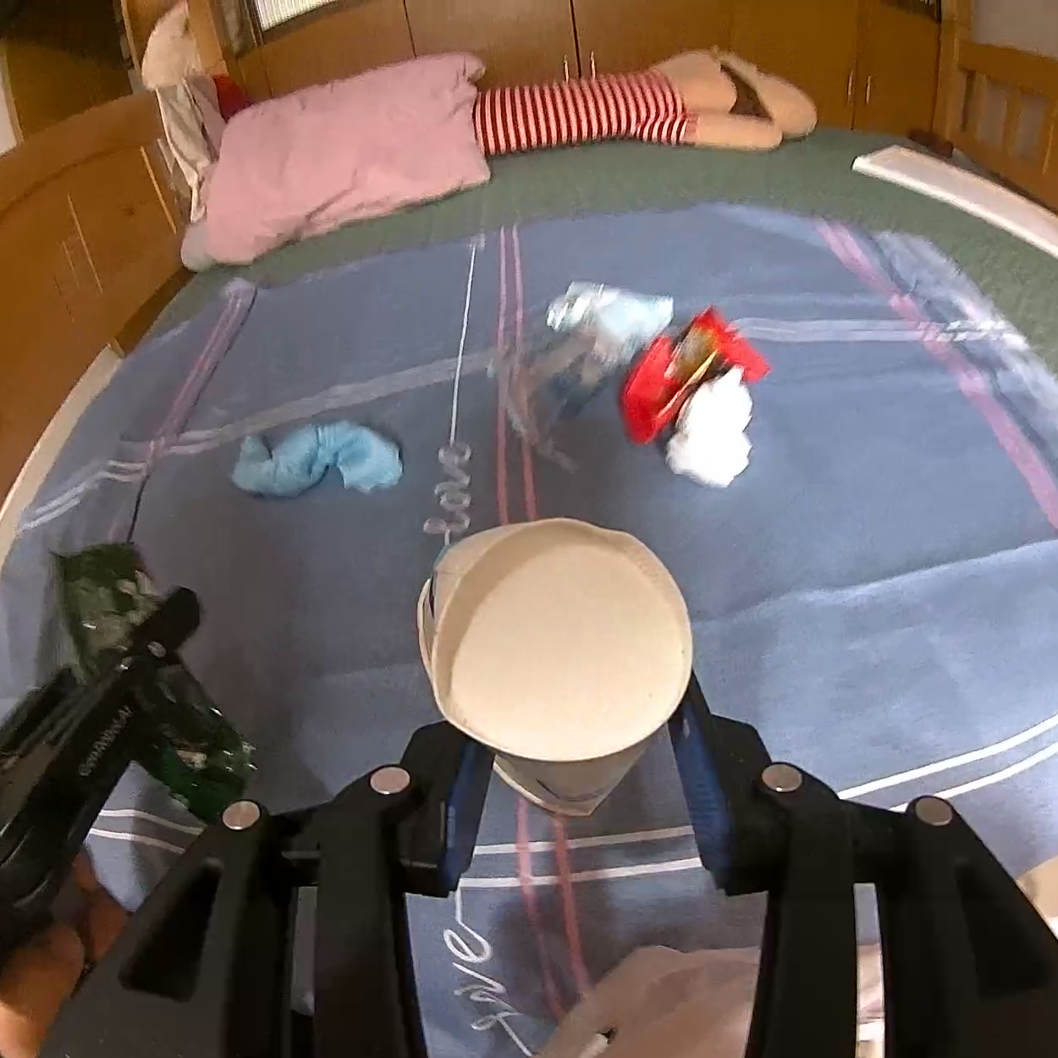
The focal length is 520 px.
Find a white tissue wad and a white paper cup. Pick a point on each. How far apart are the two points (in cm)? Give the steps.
White tissue wad: at (711, 431), depth ≈ 25.3 cm
White paper cup: at (563, 643), depth ≈ 9.5 cm
Gap across the image ≈ 10.1 cm
Depth gap = 25.3 - 9.5 = 15.8 cm
Straight-line distance = sqrt(gap across the image^2 + depth gap^2) = sqrt(10.1^2 + 15.8^2) = 18.8 cm
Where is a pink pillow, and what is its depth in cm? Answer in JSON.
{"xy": [341, 168], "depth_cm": 57.9}
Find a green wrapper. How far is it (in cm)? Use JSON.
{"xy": [197, 745], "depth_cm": 13.3}
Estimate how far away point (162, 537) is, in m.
0.29
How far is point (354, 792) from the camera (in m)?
0.07
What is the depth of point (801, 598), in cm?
22.2
